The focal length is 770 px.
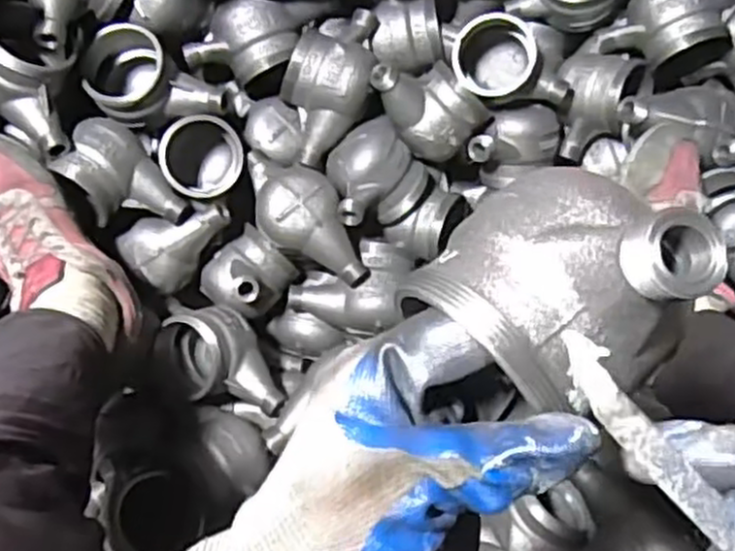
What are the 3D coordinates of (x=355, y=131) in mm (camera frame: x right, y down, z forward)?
(-12, -143, 756)

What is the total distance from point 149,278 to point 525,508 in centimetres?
39.3

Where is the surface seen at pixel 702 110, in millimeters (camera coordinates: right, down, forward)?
(303, -151, 707)

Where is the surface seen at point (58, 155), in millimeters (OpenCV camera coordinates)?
(-269, -105, 657)

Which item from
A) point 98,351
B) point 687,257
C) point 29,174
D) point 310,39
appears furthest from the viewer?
point 310,39

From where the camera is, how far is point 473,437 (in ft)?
0.777

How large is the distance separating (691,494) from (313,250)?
1.686 ft

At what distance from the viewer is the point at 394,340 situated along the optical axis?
24.9 cm

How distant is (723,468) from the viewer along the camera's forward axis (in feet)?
0.782

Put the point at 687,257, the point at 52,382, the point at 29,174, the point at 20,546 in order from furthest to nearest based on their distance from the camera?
the point at 29,174
the point at 52,382
the point at 20,546
the point at 687,257

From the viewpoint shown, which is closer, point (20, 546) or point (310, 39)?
point (20, 546)

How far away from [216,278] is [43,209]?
0.196 m

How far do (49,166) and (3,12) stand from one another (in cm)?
13.6

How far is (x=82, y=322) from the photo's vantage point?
55.7 cm

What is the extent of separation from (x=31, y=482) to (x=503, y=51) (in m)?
0.624

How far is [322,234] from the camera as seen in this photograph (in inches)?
28.34

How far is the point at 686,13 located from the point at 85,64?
1.823 ft

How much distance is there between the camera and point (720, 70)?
77.4 centimetres

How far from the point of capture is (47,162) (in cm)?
65.6

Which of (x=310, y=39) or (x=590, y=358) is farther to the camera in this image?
(x=310, y=39)

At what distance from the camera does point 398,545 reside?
22.7cm

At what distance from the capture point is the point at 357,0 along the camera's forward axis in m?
0.760

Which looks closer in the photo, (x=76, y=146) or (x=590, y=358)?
(x=590, y=358)
